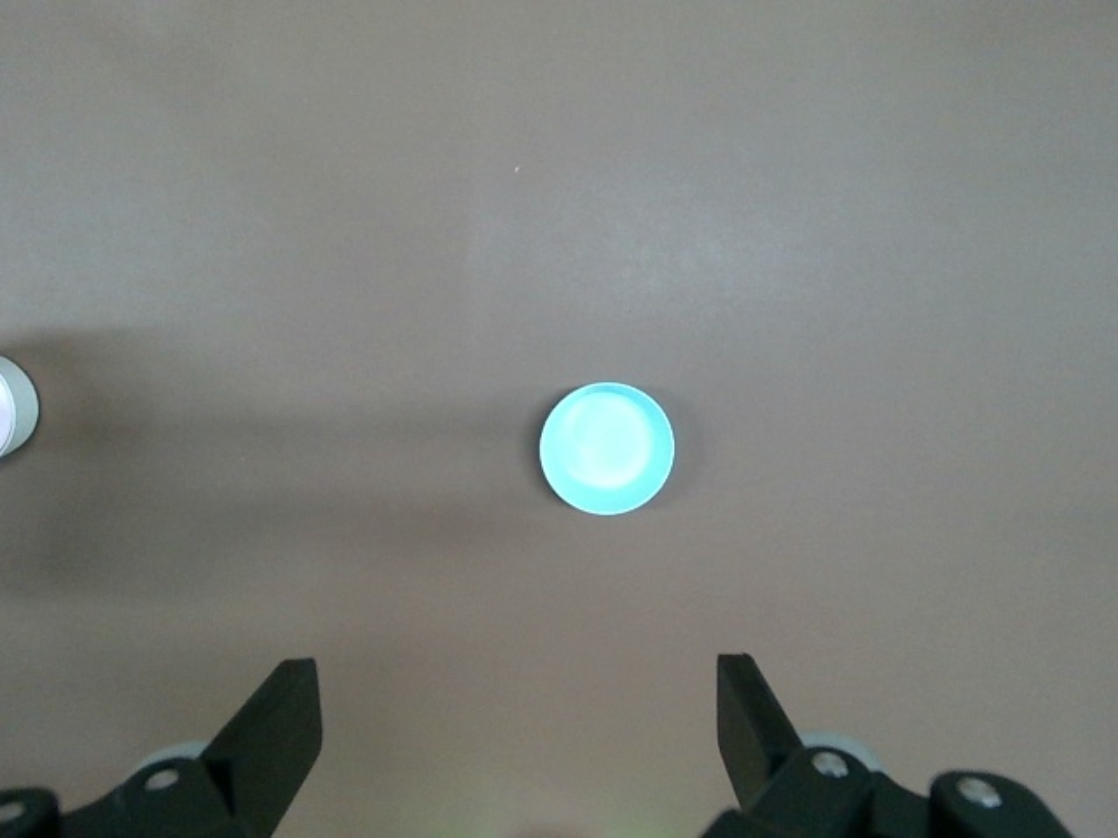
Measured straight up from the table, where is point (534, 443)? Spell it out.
zero centimetres

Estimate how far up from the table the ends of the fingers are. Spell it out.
forty-seven centimetres

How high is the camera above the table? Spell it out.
sixty-three centimetres

